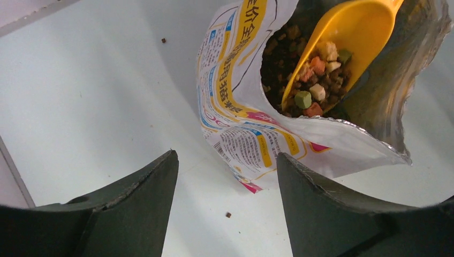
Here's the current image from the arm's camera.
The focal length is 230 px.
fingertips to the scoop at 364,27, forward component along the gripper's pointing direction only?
roughly 12.3 centimetres
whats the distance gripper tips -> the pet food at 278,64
roughly 24.5 centimetres
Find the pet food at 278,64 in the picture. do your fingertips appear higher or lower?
lower
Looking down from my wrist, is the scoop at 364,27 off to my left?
no
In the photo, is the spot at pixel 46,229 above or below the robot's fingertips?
below
